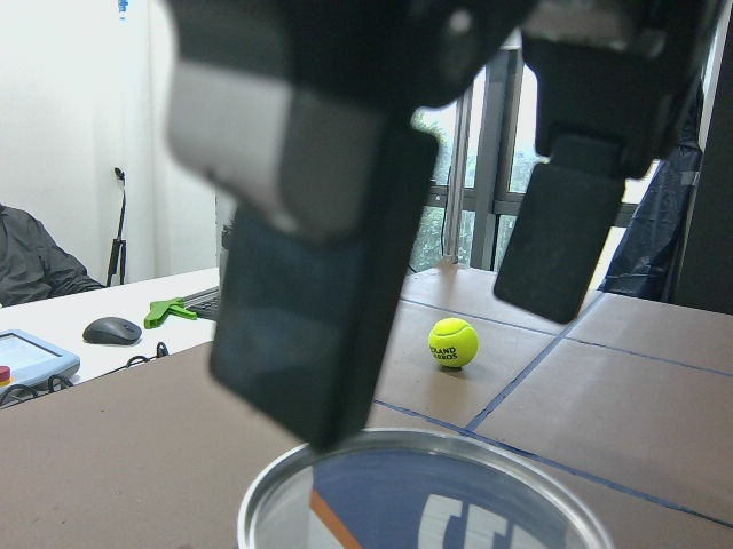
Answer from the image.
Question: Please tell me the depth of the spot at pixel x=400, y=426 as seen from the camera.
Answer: Looks like 56.9 centimeters.

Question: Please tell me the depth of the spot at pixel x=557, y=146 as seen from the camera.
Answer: Its depth is about 16.0 centimeters.

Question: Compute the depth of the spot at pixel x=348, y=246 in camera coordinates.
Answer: Roughly 8.2 centimeters.

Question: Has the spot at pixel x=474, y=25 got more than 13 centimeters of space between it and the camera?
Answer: no

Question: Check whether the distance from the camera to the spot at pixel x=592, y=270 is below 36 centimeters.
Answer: yes

